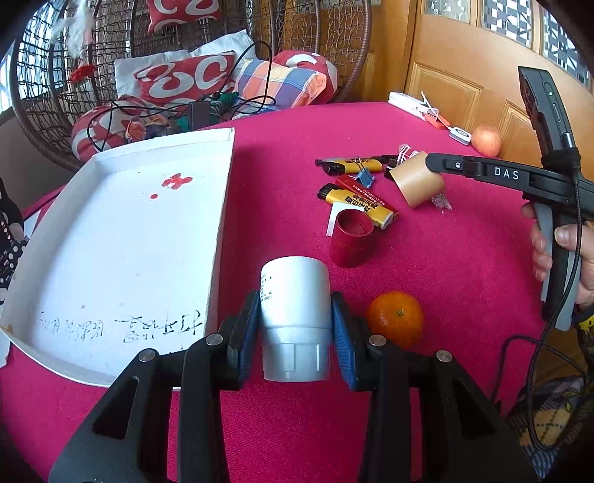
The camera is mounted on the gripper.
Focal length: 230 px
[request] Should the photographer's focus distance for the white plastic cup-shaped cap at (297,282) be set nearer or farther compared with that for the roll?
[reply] Nearer.
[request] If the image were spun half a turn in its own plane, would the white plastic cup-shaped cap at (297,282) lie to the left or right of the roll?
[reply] Right.
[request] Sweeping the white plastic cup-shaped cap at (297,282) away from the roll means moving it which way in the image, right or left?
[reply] Left.
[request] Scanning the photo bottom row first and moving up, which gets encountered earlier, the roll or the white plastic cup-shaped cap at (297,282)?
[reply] The white plastic cup-shaped cap.
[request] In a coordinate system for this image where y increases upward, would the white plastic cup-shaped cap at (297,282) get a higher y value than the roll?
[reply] No.
